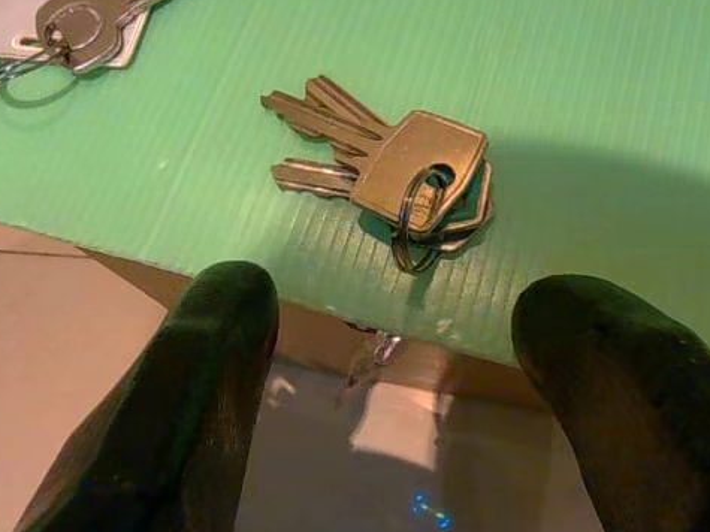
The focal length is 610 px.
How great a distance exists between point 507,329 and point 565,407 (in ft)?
0.057

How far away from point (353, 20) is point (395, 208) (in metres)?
0.055

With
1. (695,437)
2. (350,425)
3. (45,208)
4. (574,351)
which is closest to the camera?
(695,437)

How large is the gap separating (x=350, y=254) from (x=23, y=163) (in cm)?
8.2

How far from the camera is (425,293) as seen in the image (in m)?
0.112

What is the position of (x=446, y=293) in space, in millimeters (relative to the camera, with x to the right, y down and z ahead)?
(17, 5, 111)

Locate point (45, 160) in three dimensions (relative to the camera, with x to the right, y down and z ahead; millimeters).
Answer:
(-71, -24, 138)

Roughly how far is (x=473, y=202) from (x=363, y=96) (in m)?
0.037

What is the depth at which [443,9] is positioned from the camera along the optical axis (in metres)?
0.134

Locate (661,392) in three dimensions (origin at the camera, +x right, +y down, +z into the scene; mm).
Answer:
(35, 14, 67)

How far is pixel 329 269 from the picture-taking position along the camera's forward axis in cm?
11.7

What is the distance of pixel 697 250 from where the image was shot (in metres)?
0.104

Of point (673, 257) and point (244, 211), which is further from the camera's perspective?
point (244, 211)

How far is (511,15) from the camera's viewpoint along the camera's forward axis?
0.427ft

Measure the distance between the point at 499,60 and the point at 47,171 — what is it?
104mm

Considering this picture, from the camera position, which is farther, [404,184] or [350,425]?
[350,425]

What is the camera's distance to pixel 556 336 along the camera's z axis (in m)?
0.097

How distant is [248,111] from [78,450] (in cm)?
9.0

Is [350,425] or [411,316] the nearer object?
[411,316]

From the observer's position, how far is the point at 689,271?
102 mm

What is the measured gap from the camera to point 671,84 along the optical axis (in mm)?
117

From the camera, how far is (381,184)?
0.111m

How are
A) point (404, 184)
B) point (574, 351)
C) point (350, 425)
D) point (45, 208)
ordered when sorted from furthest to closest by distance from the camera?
point (350, 425) > point (45, 208) > point (404, 184) > point (574, 351)
